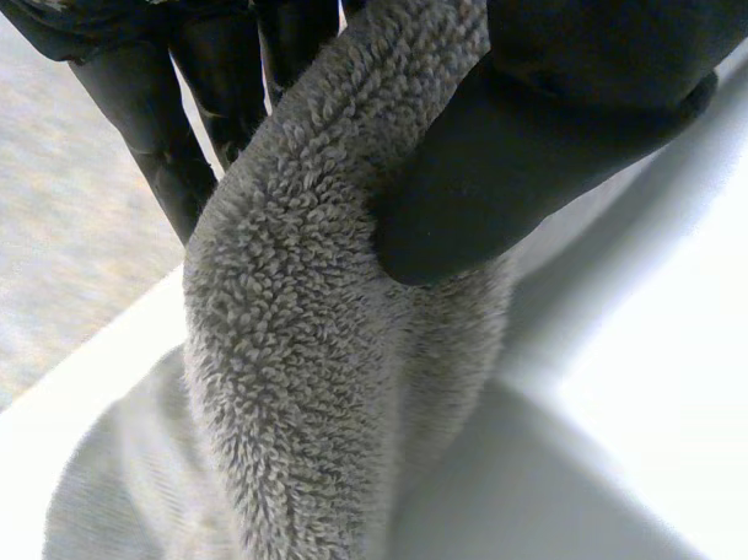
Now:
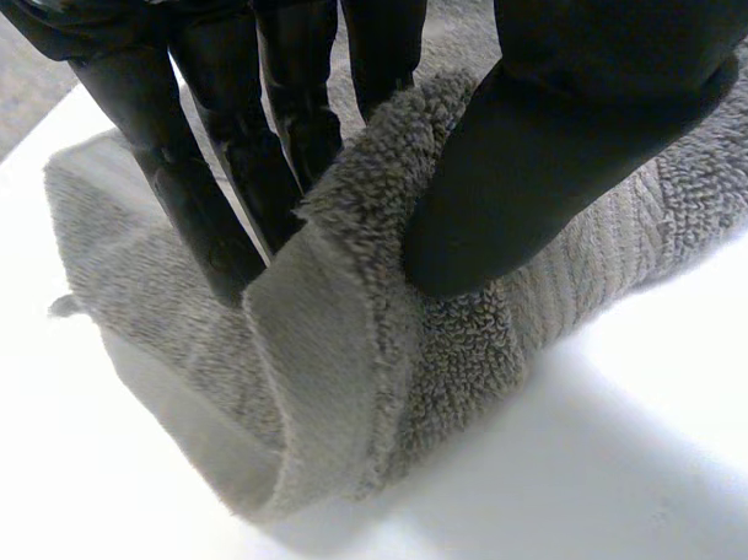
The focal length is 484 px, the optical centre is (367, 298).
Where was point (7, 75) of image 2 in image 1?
[148, 268]
